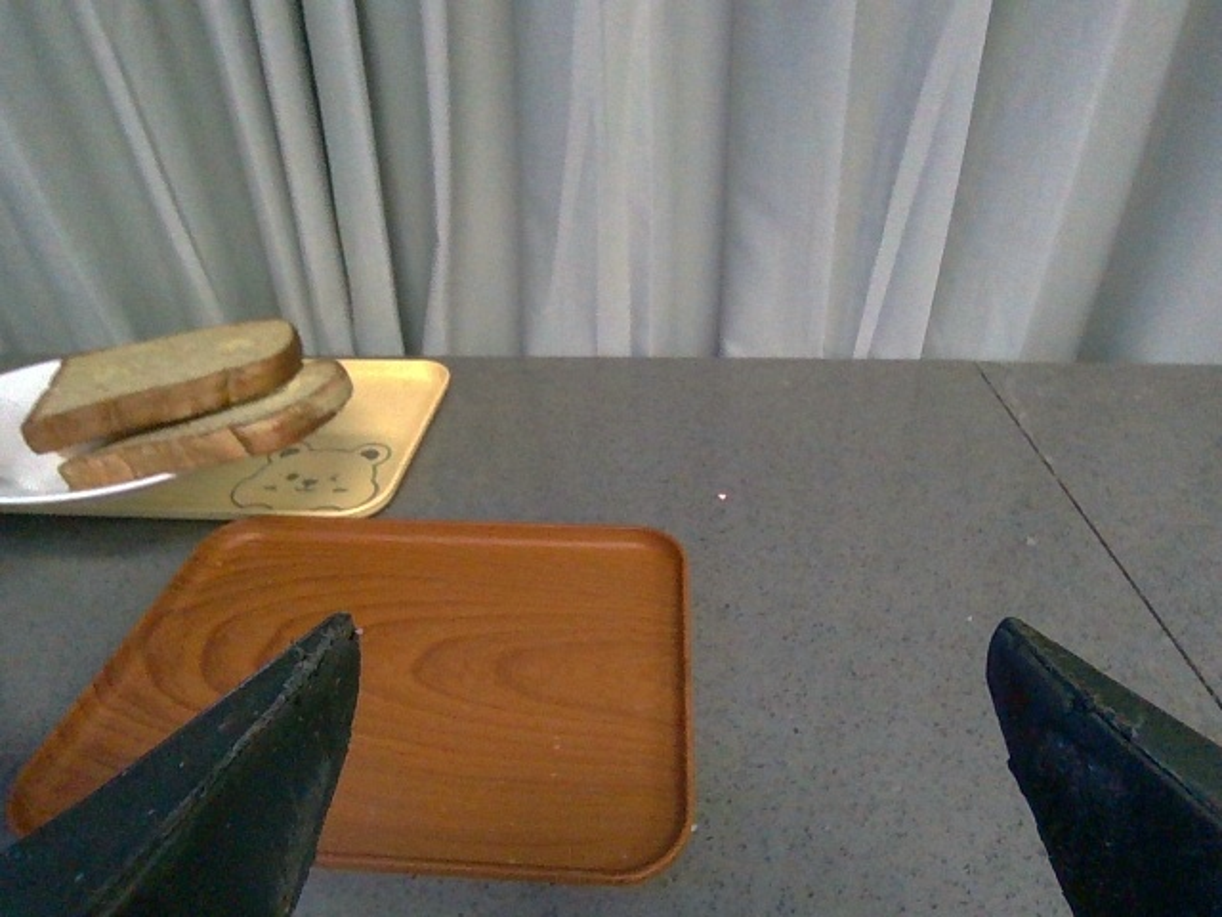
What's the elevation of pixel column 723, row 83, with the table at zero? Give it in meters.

Its height is 0.238 m.

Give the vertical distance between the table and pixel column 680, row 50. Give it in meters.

Its height is 0.261 m.

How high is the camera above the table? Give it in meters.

It's 0.316 m up.

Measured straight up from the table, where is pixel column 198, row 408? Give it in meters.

Its height is 0.106 m.

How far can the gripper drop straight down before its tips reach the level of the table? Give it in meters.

I'd estimate 0.242 m.

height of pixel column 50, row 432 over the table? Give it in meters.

Its height is 0.101 m.

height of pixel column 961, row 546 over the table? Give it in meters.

It's 0.000 m up.

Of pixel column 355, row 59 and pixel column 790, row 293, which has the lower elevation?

Pixel column 790, row 293 is lower.

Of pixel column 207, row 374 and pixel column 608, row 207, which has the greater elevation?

It's pixel column 608, row 207.

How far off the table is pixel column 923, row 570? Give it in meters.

It's 0.000 m up.

